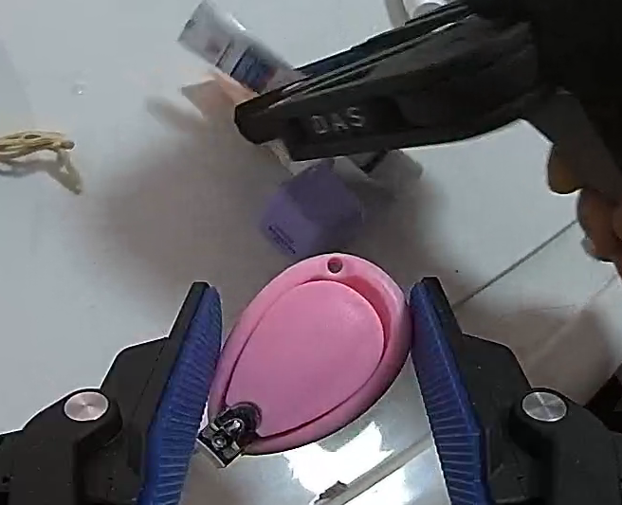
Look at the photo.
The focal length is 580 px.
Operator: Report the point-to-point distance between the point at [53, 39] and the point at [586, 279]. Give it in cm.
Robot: Around 28.3 cm
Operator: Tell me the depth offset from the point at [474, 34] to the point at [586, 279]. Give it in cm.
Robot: Around 13.6 cm
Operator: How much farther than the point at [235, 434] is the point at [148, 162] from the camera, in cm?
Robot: Around 11.9 cm
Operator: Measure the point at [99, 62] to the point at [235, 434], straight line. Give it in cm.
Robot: Around 20.4 cm
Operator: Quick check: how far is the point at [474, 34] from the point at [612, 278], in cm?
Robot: Around 19.1 cm
